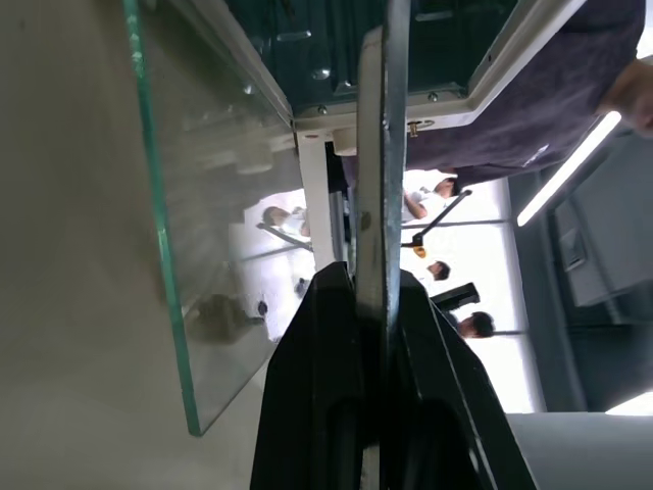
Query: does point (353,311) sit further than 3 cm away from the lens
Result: Yes
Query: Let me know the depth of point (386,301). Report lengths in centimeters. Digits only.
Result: 6.4
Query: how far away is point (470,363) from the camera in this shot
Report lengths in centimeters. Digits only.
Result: 6.4
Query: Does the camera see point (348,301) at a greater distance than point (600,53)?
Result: No
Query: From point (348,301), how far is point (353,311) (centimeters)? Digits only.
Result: 0.3
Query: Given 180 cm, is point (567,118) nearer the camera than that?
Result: Yes
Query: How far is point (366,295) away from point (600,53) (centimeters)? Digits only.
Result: 108.6
